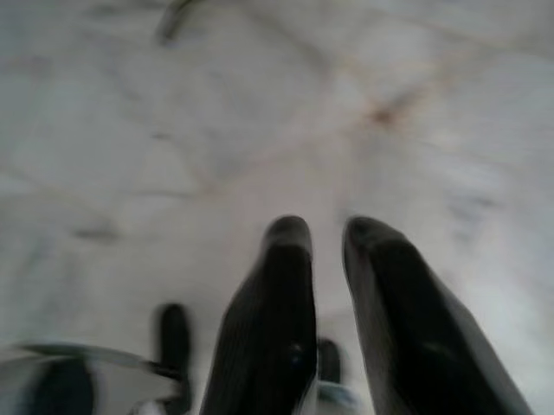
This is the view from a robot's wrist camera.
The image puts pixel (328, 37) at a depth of 0.781 m.
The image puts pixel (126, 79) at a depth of 0.825 m.
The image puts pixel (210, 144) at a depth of 0.769 m.
